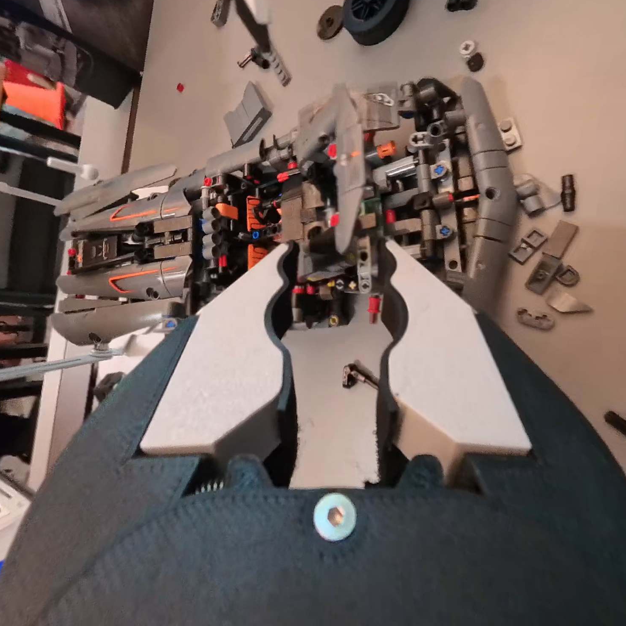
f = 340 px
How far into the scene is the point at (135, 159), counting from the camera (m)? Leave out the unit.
0.408
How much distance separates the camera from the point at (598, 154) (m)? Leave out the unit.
0.134
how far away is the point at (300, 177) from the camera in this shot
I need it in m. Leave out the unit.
0.186
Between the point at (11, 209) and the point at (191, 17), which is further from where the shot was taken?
point at (11, 209)
